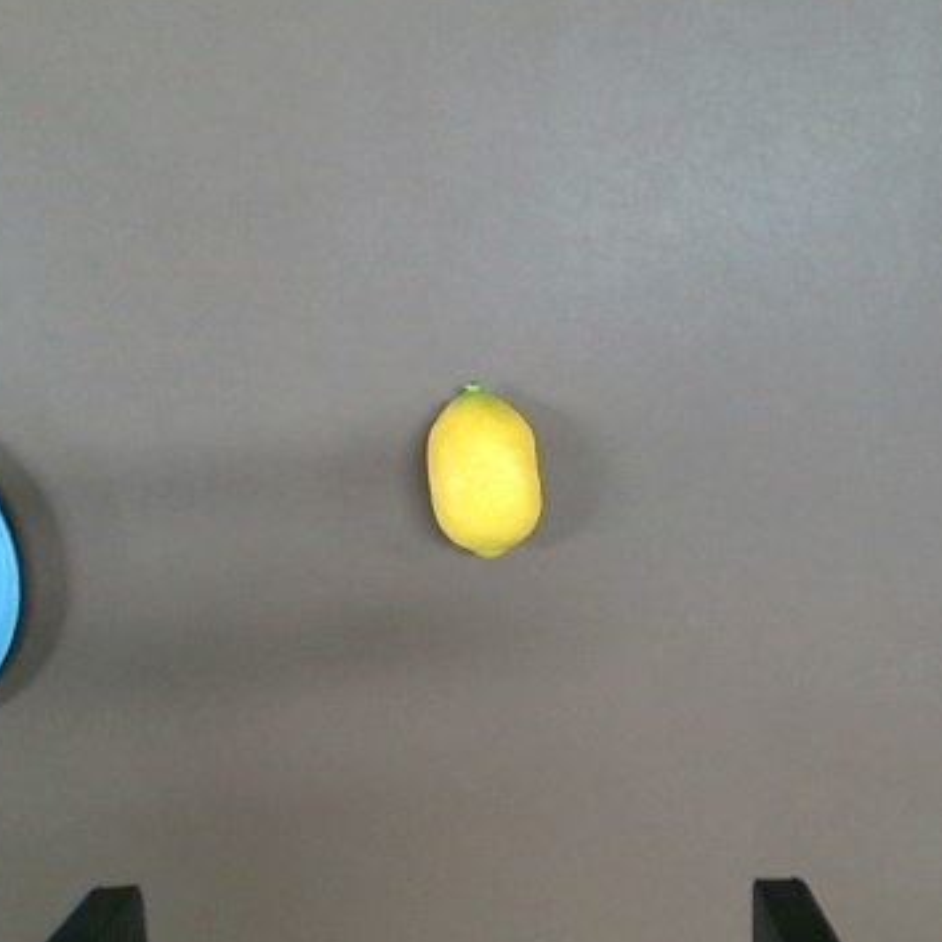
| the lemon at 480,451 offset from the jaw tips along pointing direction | 38.3cm |
